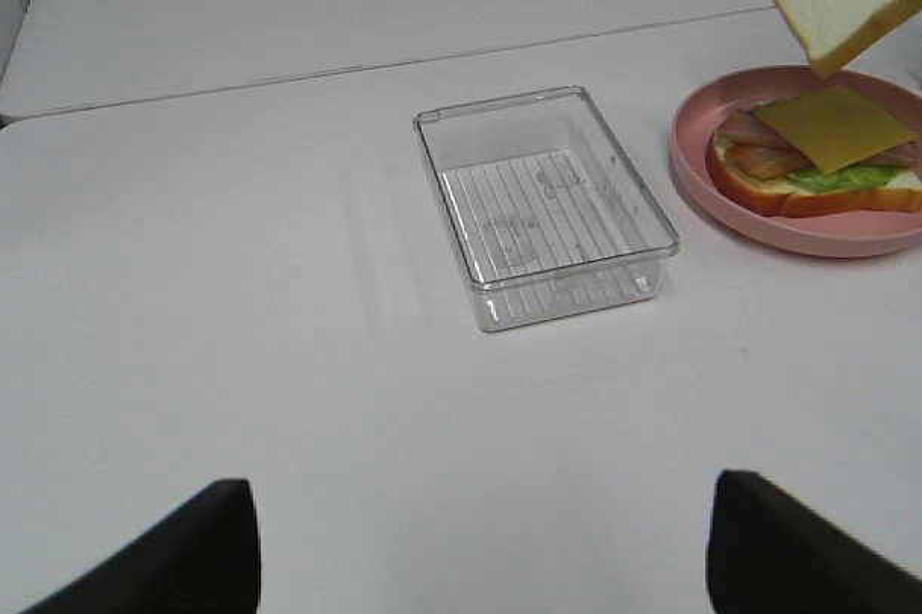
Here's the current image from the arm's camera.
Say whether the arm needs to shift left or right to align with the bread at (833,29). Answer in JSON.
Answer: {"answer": "right"}
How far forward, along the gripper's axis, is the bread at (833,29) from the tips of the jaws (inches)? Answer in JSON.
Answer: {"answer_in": 14.9}
